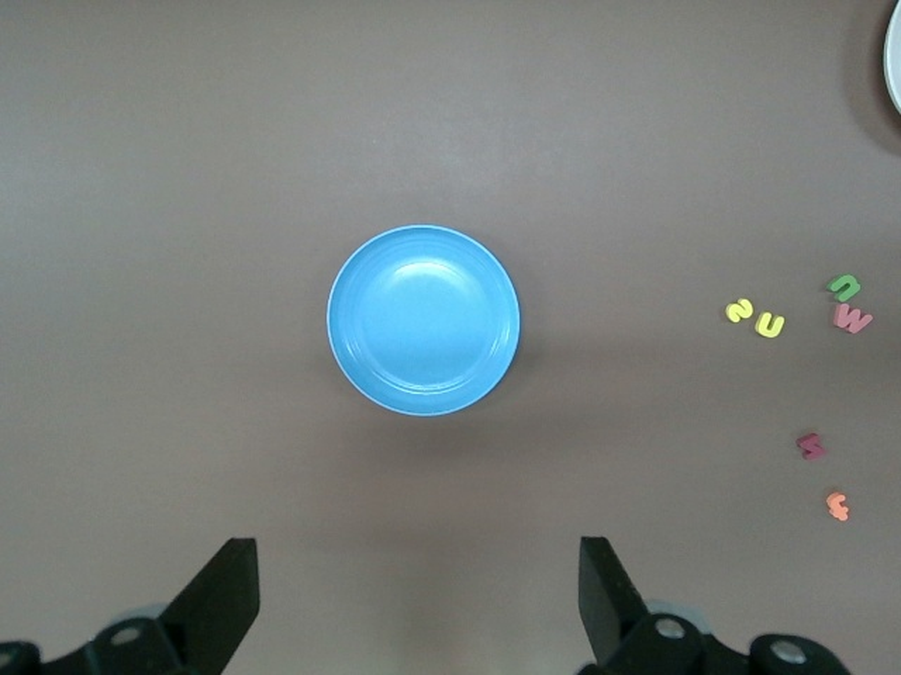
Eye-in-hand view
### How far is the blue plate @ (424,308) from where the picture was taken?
57.1cm

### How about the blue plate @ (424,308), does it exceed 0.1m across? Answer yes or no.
yes

